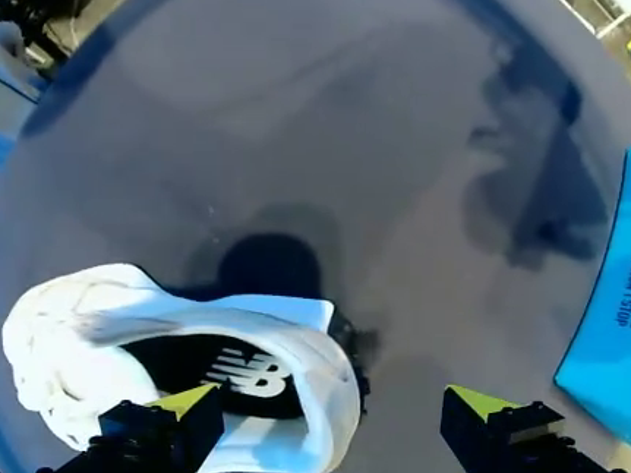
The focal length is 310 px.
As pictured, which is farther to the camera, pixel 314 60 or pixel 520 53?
pixel 520 53

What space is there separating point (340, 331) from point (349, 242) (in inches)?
2.59

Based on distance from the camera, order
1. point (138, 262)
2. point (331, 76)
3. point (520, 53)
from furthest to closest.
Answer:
1. point (520, 53)
2. point (331, 76)
3. point (138, 262)

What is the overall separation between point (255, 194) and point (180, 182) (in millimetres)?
60

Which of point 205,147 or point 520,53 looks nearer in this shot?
point 205,147

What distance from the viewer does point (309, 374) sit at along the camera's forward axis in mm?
120

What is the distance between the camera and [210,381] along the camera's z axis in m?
0.171

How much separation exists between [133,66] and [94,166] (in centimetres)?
10.2

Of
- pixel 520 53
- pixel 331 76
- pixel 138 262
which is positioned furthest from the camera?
pixel 520 53

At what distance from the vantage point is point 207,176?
22.0 centimetres

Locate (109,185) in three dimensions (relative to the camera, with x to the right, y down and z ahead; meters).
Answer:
(-0.172, -0.049, 0.214)

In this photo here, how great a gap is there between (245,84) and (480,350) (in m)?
0.298

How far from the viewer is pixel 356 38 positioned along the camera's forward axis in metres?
0.239

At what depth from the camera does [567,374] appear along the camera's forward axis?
21.4 centimetres

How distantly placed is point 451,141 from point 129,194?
26.8cm

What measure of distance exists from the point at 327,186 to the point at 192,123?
0.120m

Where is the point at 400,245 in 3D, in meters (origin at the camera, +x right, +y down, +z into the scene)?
(0.064, 0.006, 0.226)

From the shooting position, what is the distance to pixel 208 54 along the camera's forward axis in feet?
0.751

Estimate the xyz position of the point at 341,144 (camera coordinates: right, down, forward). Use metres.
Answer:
(0.019, -0.071, 0.229)

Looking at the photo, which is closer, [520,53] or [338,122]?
[338,122]

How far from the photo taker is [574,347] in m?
0.223

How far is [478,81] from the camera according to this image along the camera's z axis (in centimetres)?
24.6

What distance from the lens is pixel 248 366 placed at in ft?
0.554
